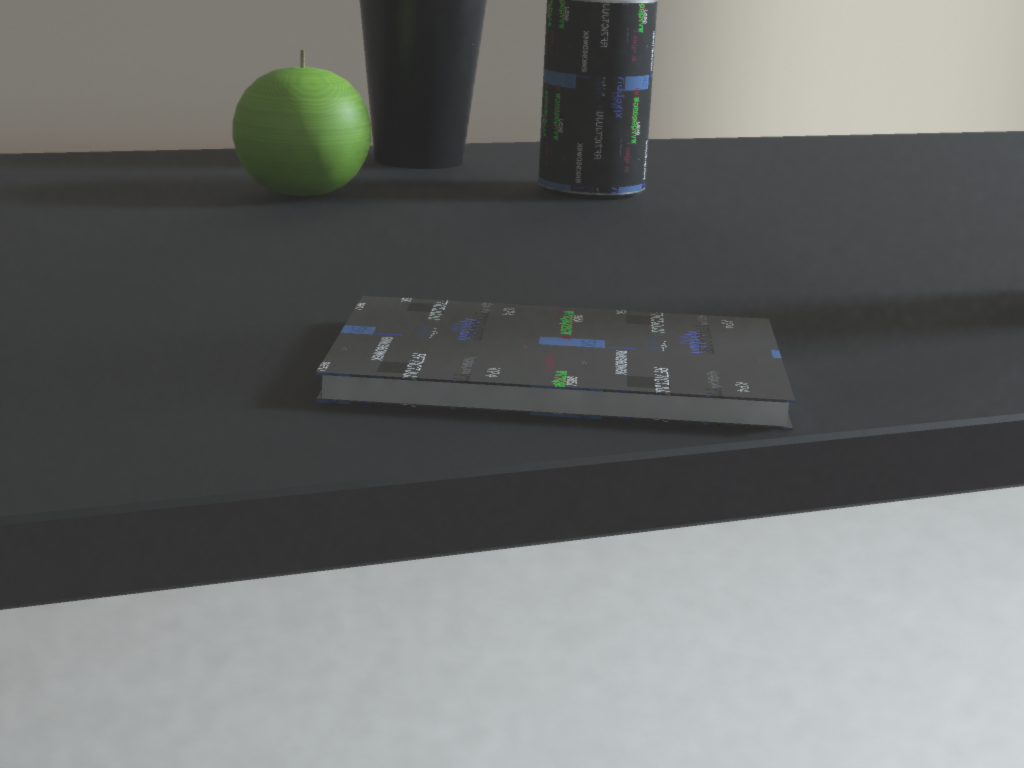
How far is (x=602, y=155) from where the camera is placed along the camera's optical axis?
1031 millimetres

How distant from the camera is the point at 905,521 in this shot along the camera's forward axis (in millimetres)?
3071

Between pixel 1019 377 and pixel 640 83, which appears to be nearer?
pixel 1019 377

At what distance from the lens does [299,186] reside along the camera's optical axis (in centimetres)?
98.9

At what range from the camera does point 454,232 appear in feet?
3.063

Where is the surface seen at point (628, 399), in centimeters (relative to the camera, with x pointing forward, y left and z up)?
(62.7, -4.2, -0.6)

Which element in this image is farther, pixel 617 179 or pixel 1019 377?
pixel 617 179

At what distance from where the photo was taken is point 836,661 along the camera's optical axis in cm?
250.9

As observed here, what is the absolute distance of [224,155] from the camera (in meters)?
1.138

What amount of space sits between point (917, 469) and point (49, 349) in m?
0.339

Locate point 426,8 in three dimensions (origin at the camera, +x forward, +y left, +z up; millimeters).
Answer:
(1080, 53, 235)

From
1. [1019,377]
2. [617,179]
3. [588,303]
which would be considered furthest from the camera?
[617,179]

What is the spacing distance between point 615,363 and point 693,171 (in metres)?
0.525

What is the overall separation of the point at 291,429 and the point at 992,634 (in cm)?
220.7

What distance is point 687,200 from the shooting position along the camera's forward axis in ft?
3.460

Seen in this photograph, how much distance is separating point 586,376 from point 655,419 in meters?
0.031

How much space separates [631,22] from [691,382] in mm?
430

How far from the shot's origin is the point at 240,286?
2.614ft

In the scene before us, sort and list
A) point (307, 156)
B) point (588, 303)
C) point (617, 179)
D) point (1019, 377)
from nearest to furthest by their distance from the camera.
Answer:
point (1019, 377)
point (588, 303)
point (307, 156)
point (617, 179)

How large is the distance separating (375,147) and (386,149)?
0.014m

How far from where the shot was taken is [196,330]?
0.720 m

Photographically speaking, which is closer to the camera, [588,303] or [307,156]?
[588,303]

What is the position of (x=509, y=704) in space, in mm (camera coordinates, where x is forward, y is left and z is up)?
(2337, 3, -433)
